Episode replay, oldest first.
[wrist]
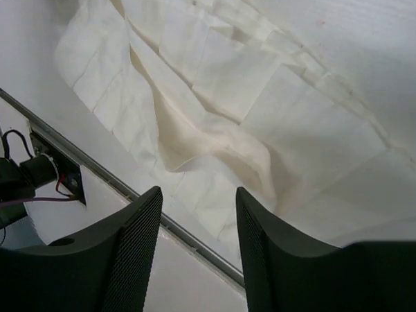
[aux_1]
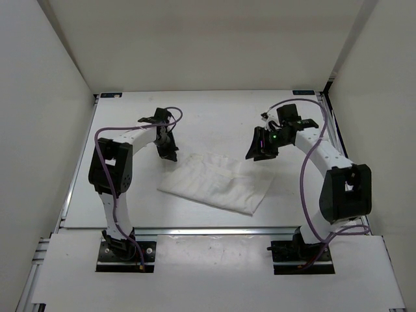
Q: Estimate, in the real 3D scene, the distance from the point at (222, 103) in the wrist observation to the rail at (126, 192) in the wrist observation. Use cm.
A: 27.8
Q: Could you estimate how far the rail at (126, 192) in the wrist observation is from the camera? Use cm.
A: 46.5
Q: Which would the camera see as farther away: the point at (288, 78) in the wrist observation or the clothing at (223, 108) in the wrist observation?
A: clothing at (223, 108) in the wrist observation
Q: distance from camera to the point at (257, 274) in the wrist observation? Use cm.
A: 8.5
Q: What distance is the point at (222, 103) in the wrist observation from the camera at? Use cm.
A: 26.4
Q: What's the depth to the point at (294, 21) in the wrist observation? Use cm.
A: 19.6
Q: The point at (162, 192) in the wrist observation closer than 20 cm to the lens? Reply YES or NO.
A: NO
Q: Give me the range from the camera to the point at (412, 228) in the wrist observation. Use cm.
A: 20.2
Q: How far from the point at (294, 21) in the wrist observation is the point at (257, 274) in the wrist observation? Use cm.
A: 18.1
